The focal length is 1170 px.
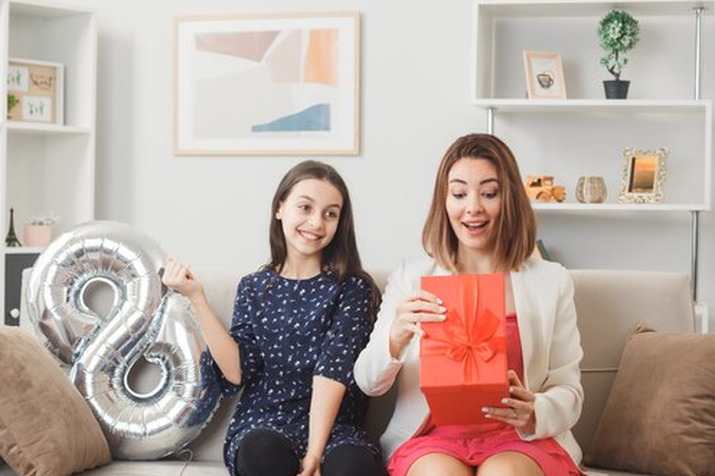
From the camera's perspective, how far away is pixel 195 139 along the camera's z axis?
4.57 metres

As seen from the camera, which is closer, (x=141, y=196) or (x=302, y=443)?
(x=302, y=443)

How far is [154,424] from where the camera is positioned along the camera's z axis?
8.71 ft

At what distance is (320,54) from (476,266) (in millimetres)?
2059

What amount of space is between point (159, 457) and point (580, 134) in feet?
7.19

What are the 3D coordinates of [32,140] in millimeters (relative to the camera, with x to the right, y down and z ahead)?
(-1295, -388, 4670)

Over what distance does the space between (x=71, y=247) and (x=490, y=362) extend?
1105mm

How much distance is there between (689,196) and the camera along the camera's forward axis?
4197 millimetres

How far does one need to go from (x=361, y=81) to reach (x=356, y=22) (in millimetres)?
219

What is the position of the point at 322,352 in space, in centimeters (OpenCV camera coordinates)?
(-8, 25, 260)

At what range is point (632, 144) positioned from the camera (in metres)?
4.22

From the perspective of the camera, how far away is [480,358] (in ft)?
7.16

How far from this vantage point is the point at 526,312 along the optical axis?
2.49m

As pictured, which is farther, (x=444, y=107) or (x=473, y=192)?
(x=444, y=107)

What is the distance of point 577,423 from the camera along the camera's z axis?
2736 mm

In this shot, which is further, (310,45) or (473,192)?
(310,45)

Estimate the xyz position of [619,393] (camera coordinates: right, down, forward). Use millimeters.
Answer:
(582, 345, 2618)

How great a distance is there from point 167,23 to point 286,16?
500mm

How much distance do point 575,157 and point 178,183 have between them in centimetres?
153

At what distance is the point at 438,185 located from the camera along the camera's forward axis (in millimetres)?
2572

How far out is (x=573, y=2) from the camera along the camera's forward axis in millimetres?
3971
